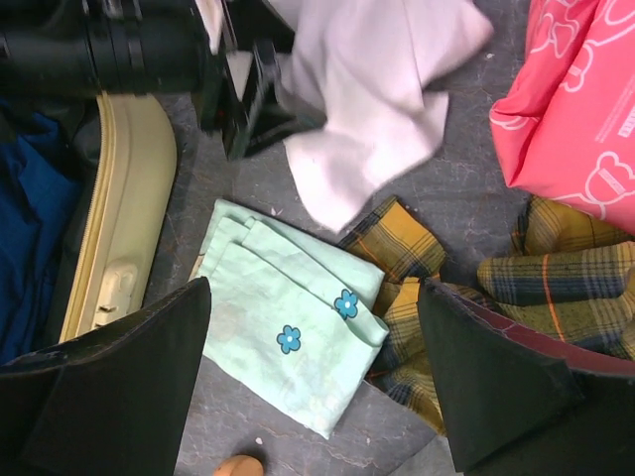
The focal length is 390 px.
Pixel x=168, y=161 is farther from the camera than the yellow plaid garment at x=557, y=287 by 114 millimetres.
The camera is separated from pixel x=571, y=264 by 231 millimetres.
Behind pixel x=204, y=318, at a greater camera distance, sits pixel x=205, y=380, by 261 millimetres.
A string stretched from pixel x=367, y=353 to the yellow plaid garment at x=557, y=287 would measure 138 millimetres.
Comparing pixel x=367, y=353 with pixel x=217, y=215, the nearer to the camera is pixel x=367, y=353.
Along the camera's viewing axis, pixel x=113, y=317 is 331 millimetres out.
